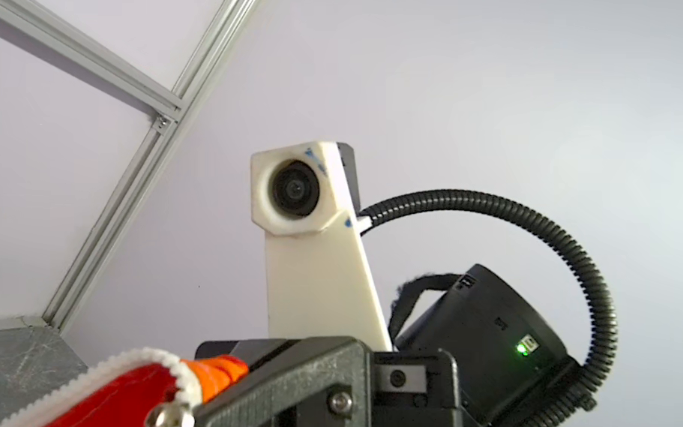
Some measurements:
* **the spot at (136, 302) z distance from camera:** 30.5 inches
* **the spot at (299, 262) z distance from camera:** 8.0 inches
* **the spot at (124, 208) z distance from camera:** 30.7 inches
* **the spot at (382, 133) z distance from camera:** 29.5 inches
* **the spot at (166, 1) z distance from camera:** 26.3 inches
